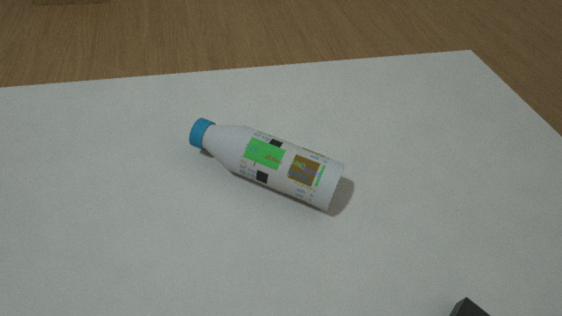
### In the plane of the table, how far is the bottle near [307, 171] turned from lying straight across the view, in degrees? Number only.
24

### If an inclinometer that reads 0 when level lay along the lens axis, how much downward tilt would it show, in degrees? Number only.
50

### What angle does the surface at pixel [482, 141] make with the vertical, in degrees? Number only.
90

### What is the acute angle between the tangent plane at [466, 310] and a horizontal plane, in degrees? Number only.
1

